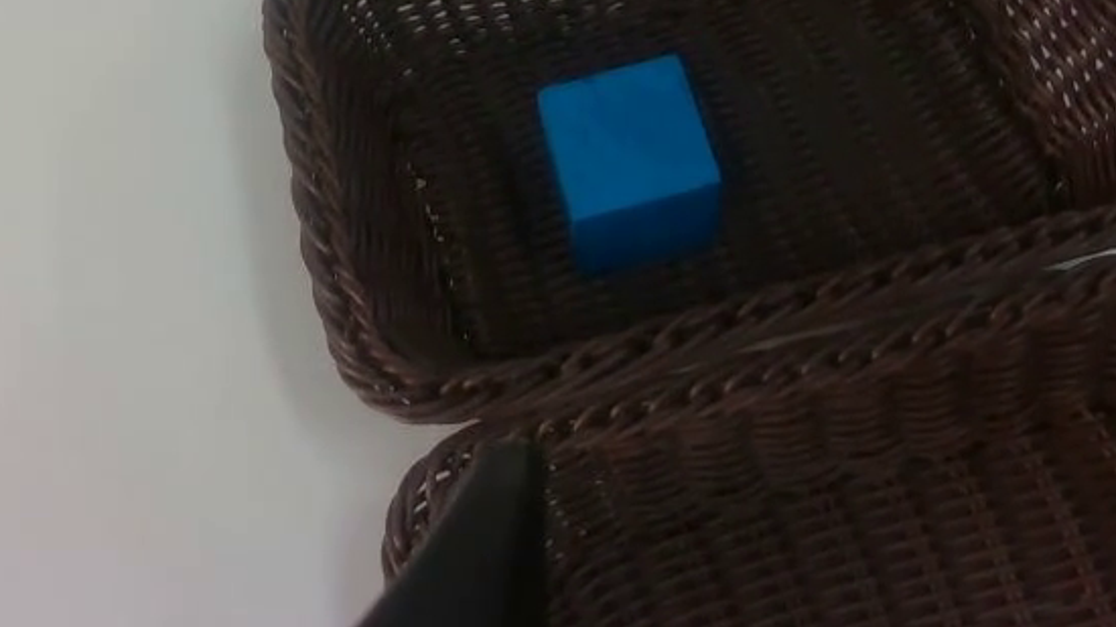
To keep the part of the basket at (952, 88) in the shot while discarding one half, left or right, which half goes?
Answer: left
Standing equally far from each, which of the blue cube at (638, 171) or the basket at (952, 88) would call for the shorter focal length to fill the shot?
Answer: the basket
